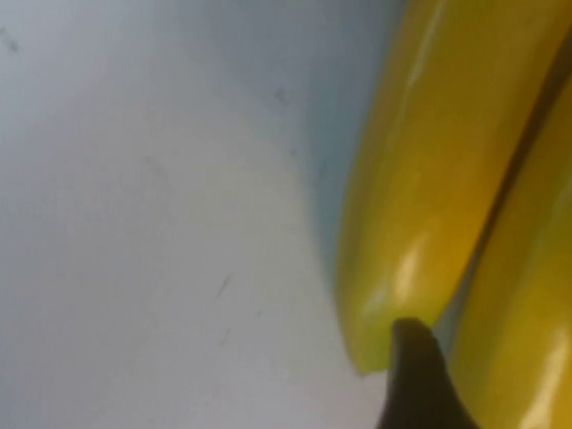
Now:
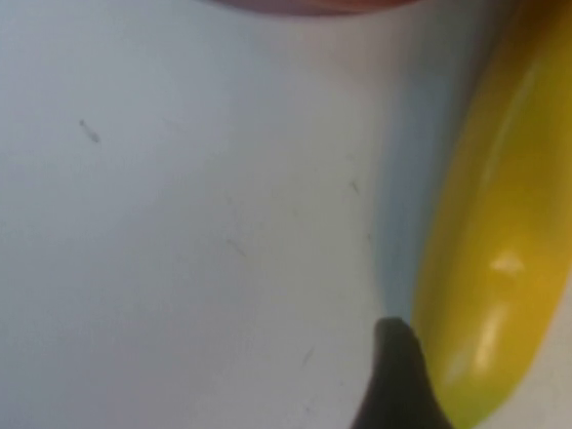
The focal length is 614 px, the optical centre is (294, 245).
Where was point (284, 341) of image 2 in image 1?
[216, 262]
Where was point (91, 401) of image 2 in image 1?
[13, 325]
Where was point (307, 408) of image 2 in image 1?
[239, 336]
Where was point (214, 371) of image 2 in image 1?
[142, 293]
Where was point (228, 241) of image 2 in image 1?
[155, 151]
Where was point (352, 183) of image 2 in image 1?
[289, 87]
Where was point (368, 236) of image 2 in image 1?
[306, 147]
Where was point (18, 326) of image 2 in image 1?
out of view
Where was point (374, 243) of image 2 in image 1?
[313, 155]
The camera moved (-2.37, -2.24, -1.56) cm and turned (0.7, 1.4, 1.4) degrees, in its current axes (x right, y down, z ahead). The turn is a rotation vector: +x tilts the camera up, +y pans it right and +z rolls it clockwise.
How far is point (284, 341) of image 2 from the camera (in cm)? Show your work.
Same point in image 1: (216, 262)
Lens distortion: small
Corrected for the turn = (216, 262) rotated by (-0.7, -1.4, -1.4) degrees = (201, 272)
Shift in x = 201 - 284 = -83 px
Pixels from centre = 201 - 294 = -93 px
Depth = (focal length * move right - pixels from centre * move ahead) / shift = (614 * (-2.37) - (-93) * (-1.56)) / (-83) = (-1455.18 - 145.08) / (-83) = -1600.26 / (-83) = 19.3 cm
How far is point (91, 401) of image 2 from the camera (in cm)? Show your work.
Same point in image 1: (13, 325)
Lens distortion: small
Corrected for the turn = (13, 325) rotated by (-0.7, -1.4, -1.4) degrees = (-4, 341)
Shift in x = -4 - 91 = -95 px
Pixels from centre = -4 - 294 = -298 px
Depth = (focal length * move right - pixels from centre * move ahead) / shift = (614 * (-2.37) - (-298) * (-1.56)) / (-95) = (-1455.18 - 464.88) / (-95) = -1920.06 / (-95) = 20.2 cm
